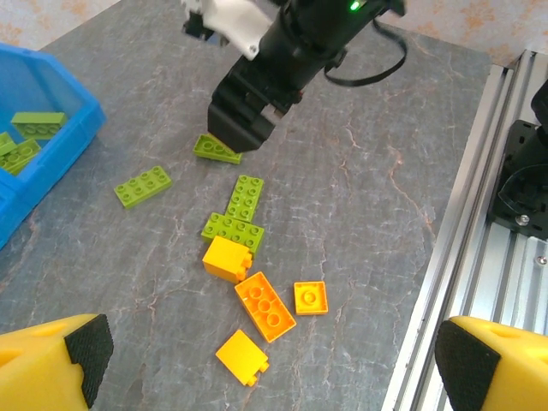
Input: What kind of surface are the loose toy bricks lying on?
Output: A grey, stone-look tabletop
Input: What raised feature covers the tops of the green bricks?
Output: Rows of round studs
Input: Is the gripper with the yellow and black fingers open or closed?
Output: The gripper is open, with its two fingers spread wide apart.
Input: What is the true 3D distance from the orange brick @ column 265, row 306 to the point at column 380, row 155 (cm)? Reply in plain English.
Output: Just about 26.8 centimetres.
